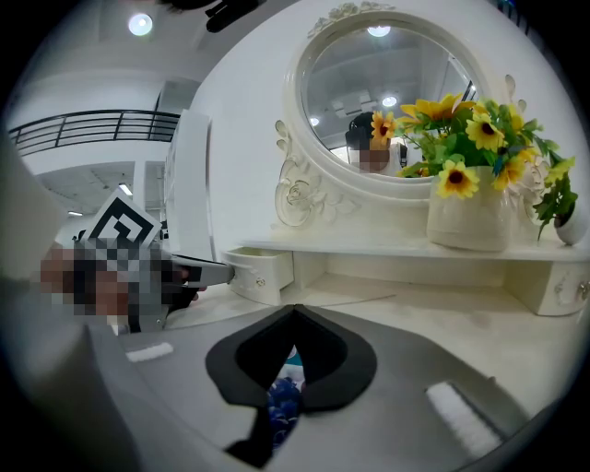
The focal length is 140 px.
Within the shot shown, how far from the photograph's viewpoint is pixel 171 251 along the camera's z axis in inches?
33.00

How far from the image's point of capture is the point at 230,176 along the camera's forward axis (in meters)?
0.734

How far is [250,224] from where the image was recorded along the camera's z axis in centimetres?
65.2

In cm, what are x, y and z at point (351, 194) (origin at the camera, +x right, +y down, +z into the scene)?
(11.5, -8.2, 26.0)

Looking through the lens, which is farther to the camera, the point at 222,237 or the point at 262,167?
the point at 222,237

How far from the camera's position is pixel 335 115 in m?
0.266

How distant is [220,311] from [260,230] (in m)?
0.453

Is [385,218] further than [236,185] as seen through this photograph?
No

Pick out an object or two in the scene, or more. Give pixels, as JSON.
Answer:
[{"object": "white pot", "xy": [465, 218]}]

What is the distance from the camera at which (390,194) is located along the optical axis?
0.208m

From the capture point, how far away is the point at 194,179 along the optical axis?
91.8 centimetres

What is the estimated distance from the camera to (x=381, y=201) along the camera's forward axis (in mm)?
222

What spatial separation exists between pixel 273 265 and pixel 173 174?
1.317 metres

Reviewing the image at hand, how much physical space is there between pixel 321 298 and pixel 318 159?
273 mm

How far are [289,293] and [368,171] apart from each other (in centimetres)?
26.1

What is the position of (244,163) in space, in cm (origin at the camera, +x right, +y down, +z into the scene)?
(-25.1, -36.6, 63.2)

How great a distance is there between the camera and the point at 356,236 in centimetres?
26.9

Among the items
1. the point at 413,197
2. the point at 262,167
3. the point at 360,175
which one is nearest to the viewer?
the point at 413,197
